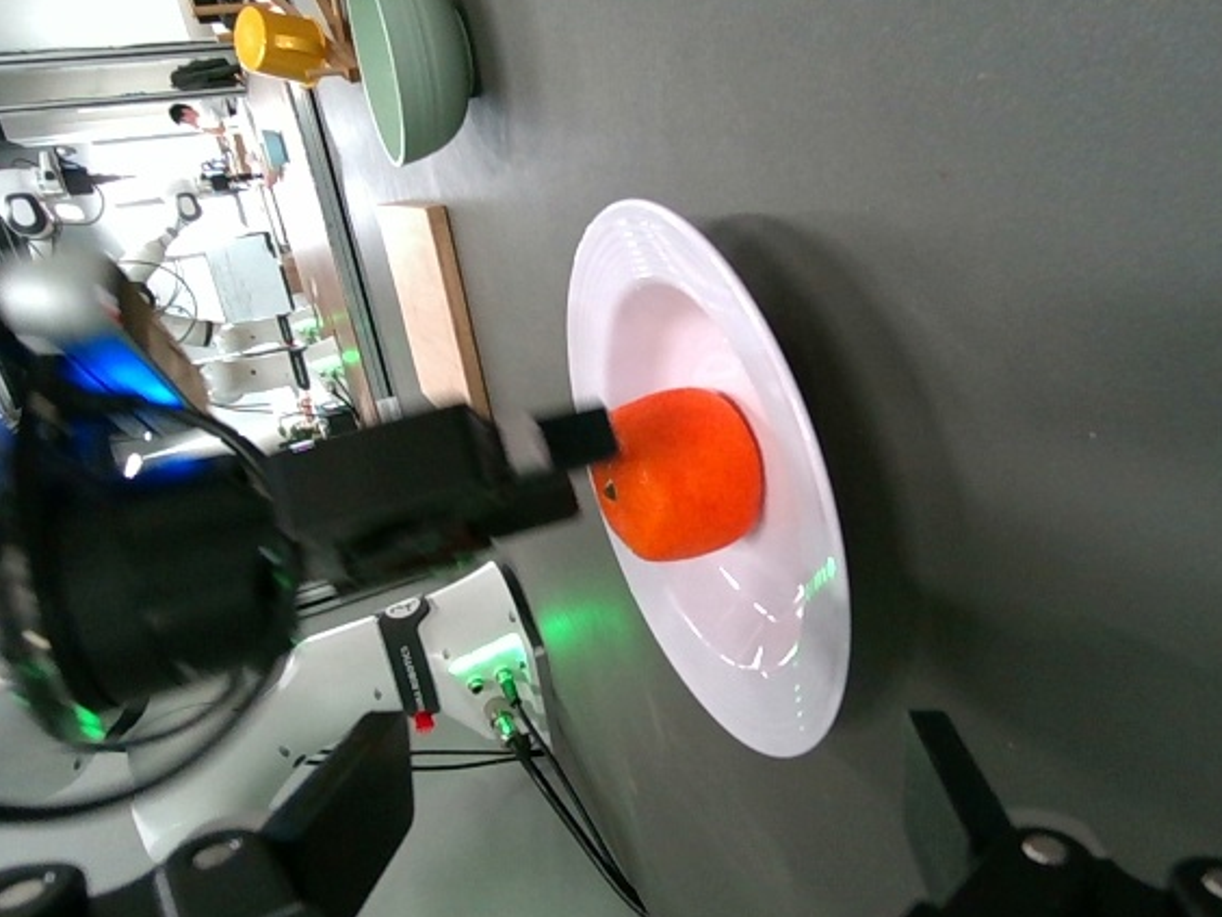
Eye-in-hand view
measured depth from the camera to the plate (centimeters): 33
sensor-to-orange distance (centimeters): 30
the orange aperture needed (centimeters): 7
